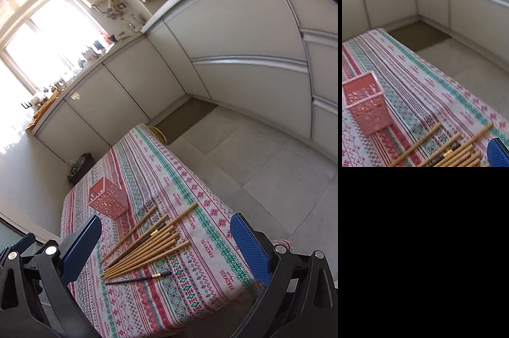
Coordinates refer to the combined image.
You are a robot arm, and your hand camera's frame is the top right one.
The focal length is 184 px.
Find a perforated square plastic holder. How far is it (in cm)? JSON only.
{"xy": [367, 108], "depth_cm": 32.7}
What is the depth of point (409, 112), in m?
0.435
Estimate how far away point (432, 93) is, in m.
0.469
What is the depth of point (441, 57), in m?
1.104
